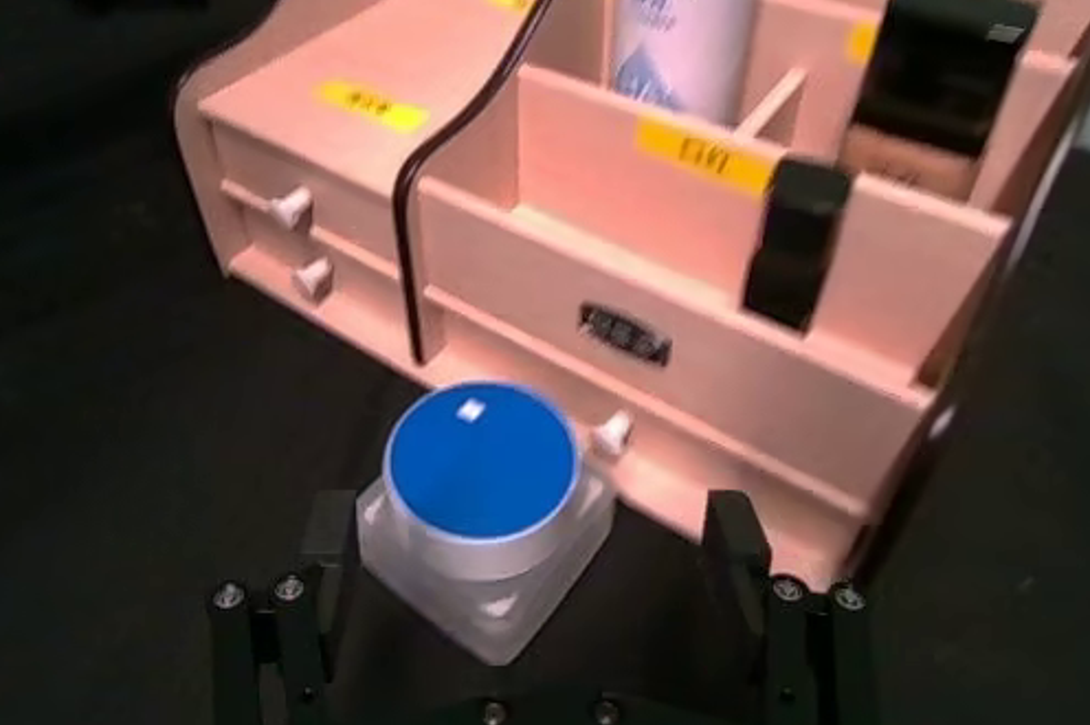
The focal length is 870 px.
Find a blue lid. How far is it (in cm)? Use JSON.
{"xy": [480, 458], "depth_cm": 23.7}
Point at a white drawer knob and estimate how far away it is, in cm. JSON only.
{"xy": [313, 277], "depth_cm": 34.2}
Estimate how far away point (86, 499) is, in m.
0.29
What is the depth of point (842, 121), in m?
0.30
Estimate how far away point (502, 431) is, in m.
0.24
